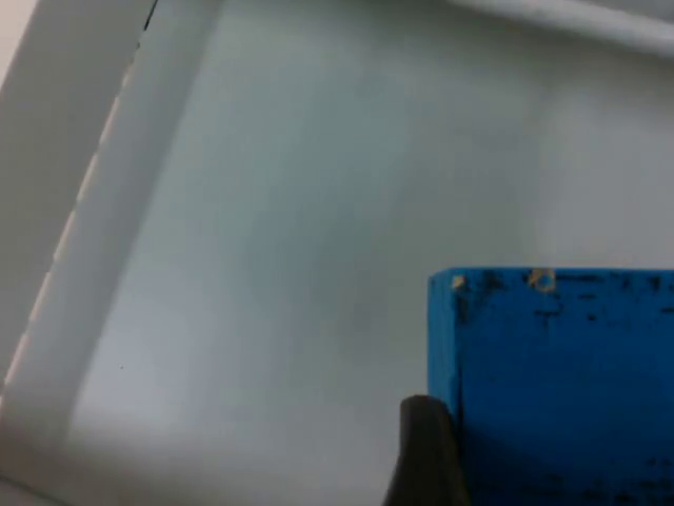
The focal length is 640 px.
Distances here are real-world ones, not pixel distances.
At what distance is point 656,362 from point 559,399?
17 millimetres

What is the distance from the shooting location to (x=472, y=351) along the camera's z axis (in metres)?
0.107

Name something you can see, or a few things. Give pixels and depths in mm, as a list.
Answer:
- block (553, 385): 104 mm

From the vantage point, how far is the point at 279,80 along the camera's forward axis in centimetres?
24.6

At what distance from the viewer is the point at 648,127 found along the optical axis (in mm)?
232

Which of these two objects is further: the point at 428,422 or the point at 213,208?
the point at 213,208

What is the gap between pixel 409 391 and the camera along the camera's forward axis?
21.9 cm

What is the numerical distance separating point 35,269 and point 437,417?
19.4 centimetres

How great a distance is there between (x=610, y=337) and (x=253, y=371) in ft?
0.472

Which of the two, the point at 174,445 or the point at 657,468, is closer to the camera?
the point at 657,468

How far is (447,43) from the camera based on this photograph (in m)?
0.245

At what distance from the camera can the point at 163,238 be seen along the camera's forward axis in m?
0.242

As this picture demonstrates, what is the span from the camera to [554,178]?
23.1 centimetres

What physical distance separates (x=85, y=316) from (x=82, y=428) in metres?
0.040

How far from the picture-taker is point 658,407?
0.337 feet

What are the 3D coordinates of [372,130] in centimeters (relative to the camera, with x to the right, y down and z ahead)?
(1.4, -5.3, 24.1)

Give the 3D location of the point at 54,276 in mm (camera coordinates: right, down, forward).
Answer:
(-106, 2, 243)

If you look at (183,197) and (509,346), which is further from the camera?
(183,197)
